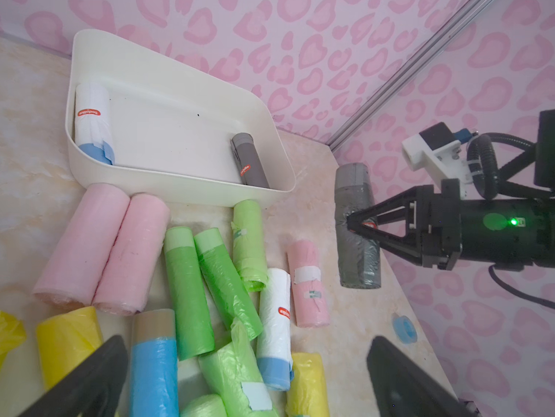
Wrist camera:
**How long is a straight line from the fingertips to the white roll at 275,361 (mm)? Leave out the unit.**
240

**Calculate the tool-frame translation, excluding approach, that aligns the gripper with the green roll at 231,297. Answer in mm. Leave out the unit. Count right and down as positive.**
[-20, 149]

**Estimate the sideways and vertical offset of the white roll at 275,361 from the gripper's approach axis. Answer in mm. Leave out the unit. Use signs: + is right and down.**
[35, 201]

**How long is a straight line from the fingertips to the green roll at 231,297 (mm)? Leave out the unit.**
228

